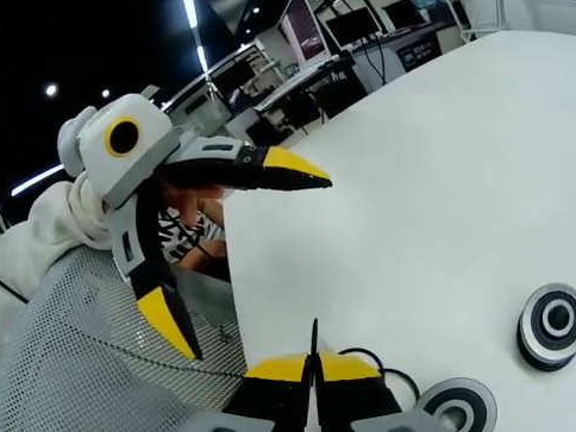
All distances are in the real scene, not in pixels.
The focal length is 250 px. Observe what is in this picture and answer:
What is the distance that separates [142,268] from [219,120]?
205.13 inches

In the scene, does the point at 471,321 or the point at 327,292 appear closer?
the point at 471,321

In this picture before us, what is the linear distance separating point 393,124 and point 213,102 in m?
5.184

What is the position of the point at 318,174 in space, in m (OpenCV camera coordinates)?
(0.020, -0.027, 0.162)

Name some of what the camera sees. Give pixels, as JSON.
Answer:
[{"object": "ring", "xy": [313, 335]}]

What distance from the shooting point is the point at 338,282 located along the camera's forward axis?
0.608 ft

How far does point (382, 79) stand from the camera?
5.939 ft

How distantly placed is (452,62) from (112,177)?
2.244 ft

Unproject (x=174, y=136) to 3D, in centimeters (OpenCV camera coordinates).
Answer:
(-8.8, -6.3, 17.6)

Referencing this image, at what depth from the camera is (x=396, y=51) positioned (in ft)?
5.097

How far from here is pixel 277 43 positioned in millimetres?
4299

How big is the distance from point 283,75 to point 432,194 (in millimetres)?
4808

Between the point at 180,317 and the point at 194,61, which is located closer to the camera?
the point at 180,317

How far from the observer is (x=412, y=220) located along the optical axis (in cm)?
18.5

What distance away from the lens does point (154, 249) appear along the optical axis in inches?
6.06

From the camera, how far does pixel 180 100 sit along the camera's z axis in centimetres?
478.0

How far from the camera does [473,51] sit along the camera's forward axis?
42.9cm

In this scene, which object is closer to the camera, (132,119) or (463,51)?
(132,119)
